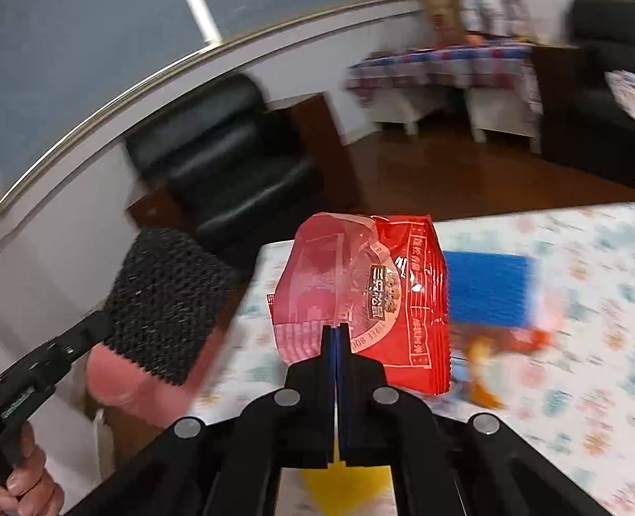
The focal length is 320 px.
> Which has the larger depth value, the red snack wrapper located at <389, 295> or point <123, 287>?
point <123, 287>
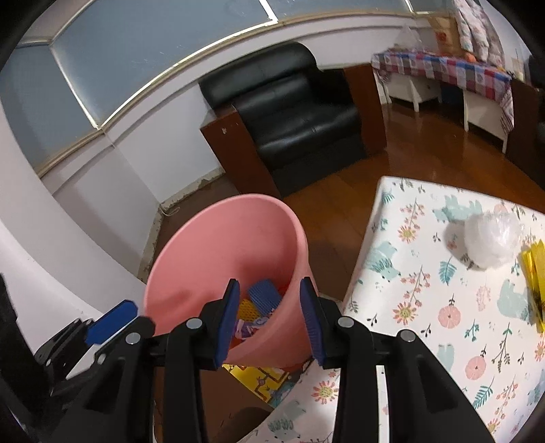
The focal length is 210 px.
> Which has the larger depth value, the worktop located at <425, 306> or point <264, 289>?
point <264, 289>
